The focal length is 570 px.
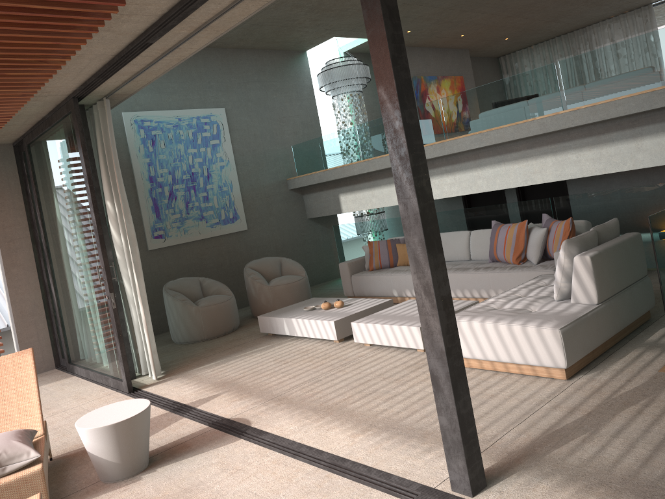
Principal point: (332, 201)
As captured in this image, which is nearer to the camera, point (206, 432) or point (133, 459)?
point (133, 459)

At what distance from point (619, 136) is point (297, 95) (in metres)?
5.91

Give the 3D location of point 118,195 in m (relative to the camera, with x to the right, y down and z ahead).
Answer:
(-2.23, -0.06, 5.97)

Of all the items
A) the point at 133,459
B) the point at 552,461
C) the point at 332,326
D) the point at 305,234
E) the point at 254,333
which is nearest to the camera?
the point at 552,461

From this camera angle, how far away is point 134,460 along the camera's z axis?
368 cm

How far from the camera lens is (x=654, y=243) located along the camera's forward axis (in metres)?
3.95

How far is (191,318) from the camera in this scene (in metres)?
7.28

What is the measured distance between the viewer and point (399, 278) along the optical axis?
7.23m

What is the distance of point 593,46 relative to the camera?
13278 millimetres

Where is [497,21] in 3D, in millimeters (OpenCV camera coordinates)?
(3234, -3538, 11273)

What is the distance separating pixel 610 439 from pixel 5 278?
6.97m

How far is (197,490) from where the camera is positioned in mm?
3325

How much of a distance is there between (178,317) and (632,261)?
5.24m

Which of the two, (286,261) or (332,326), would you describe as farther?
(286,261)

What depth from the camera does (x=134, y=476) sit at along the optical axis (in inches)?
145

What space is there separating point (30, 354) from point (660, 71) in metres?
6.20

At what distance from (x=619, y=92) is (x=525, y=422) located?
13.3 ft

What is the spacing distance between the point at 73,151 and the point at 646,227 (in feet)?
20.7

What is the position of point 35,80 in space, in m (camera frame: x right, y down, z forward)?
(-2.21, -0.90, 4.27)

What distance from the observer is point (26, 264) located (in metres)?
7.35

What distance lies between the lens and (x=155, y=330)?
27.4ft

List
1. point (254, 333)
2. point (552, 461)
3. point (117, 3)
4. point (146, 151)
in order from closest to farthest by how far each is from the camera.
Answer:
point (552, 461), point (117, 3), point (254, 333), point (146, 151)

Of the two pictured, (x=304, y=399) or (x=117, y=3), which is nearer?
(x=117, y=3)
